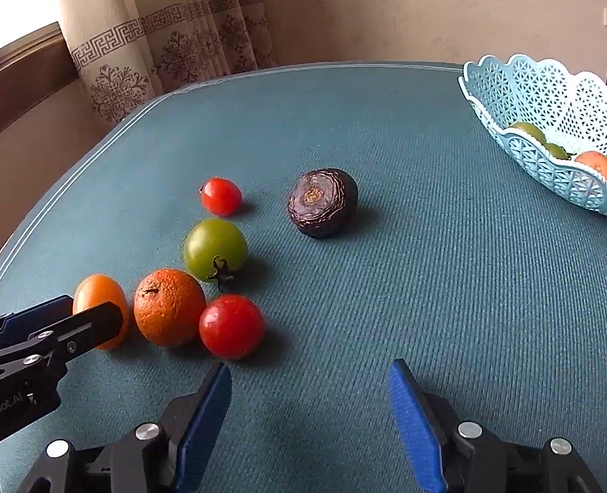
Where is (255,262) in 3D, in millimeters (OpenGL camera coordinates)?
(-27, -9, -186)

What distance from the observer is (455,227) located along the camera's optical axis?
0.177 meters

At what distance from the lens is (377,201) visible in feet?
0.668

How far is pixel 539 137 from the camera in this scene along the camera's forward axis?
18.7cm

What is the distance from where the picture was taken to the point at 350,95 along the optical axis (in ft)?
1.118

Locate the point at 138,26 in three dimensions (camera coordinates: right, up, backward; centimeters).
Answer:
(-37.1, 51.5, -55.2)

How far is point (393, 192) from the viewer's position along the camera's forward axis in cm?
20.8

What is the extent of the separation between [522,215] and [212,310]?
0.189 meters

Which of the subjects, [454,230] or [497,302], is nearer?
[497,302]

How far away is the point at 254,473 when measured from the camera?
0.108 m

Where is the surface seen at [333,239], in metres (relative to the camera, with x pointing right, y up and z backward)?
(0.017, 0.004, -0.188)

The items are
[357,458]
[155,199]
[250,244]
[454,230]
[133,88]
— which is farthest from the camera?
[133,88]

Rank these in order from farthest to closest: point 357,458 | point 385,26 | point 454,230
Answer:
point 385,26
point 454,230
point 357,458

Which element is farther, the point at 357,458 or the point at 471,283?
the point at 471,283

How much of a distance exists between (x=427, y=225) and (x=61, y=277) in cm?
27.8

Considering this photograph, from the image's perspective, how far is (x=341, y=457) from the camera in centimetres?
10.8

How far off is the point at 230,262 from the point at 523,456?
0.152 meters

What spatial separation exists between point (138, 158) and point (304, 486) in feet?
1.144

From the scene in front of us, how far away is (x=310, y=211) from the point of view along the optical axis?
181mm

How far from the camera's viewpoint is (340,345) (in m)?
0.142

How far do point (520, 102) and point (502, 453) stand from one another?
303 mm

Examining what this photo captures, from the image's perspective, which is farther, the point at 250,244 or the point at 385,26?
the point at 385,26

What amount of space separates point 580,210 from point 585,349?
112 mm
